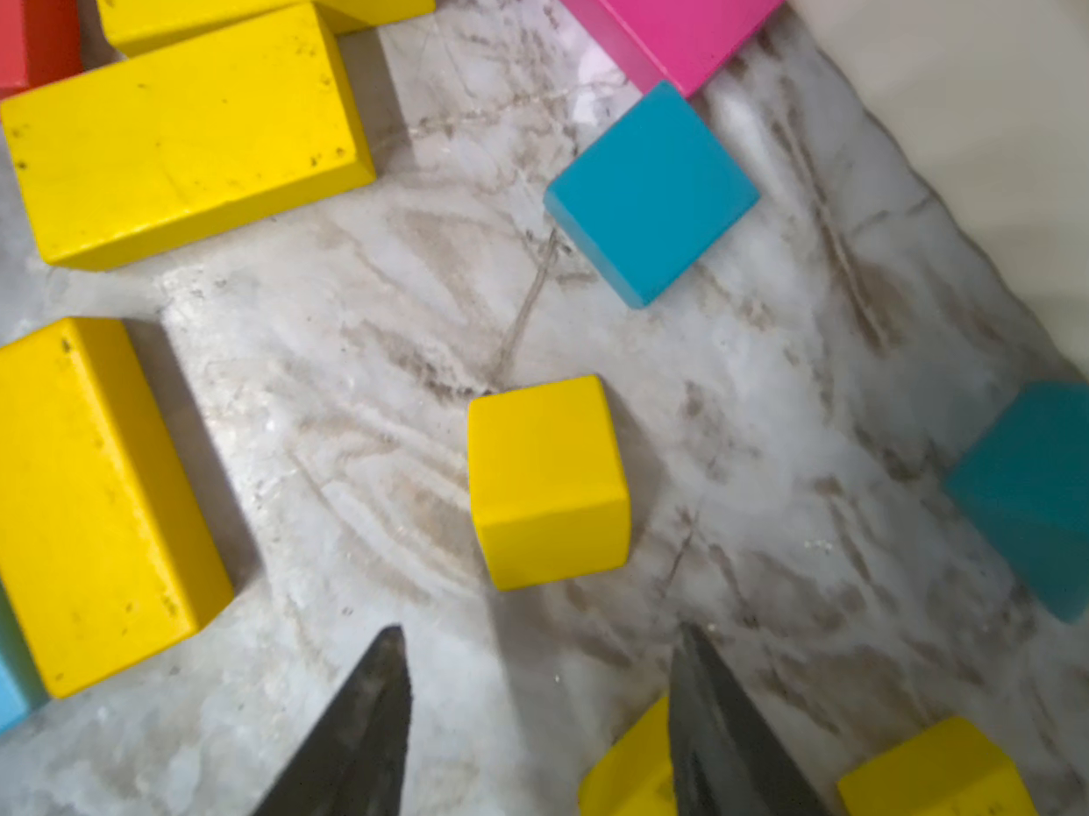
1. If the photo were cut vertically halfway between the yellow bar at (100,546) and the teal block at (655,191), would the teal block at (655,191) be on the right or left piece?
right
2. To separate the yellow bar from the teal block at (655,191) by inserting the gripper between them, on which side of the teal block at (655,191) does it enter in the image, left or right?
left
